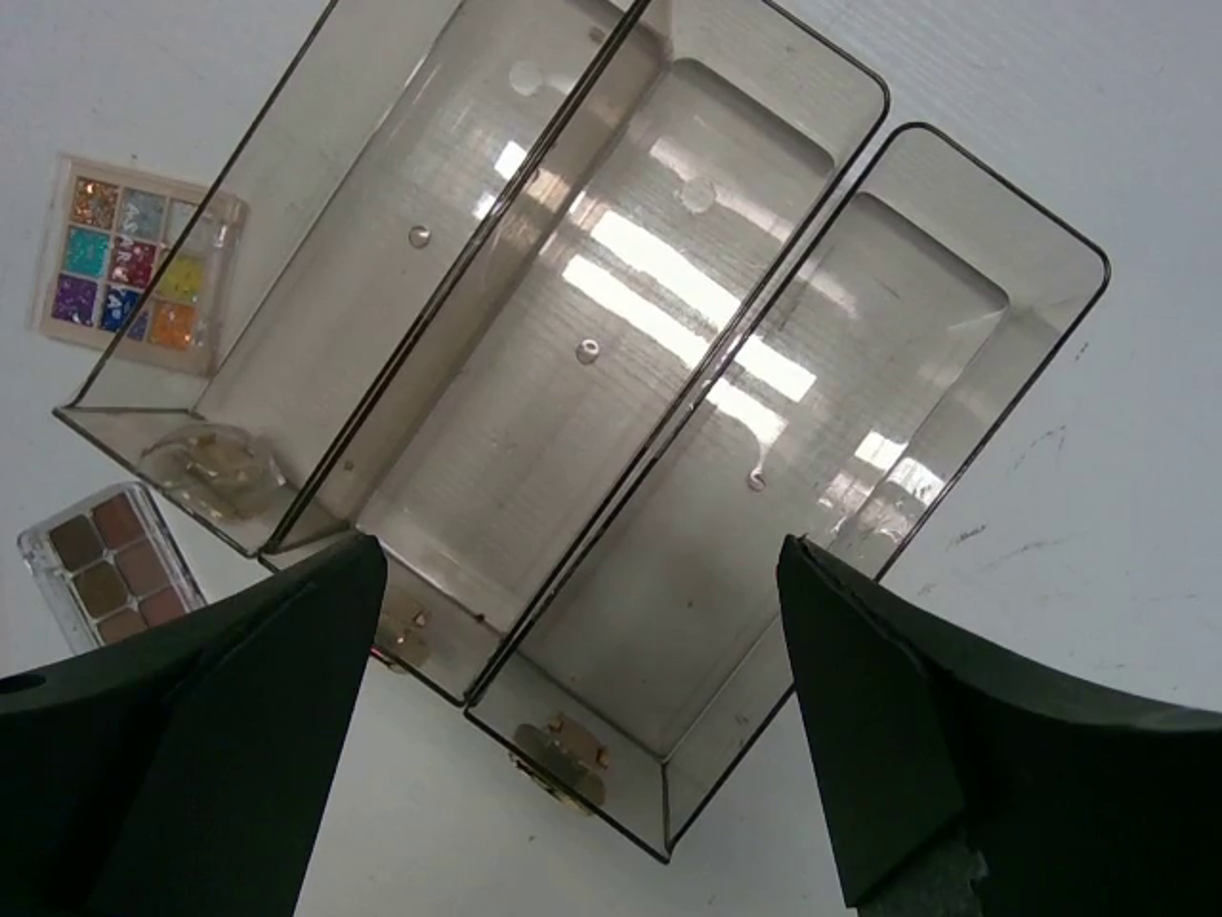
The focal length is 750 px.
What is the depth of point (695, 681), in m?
0.292
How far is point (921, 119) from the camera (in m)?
0.274
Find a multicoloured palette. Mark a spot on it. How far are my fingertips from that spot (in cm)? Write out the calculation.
Where the fingertips would meet: at (579, 553), depth ≈ 14.9 cm
Multicoloured palette: at (107, 266), depth ≈ 29.2 cm
Forward = object depth − fingertip depth = 29.2 − 14.9 = 14.3 cm
Right of the fingertips ≈ -19.2 cm
Down from the fingertips ≈ -9.7 cm
Total distance = √(forward² + right² + down²) = √(14.3² + (-19.2)² + (-9.7)²) = 25.8 cm
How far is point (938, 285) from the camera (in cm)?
27.7
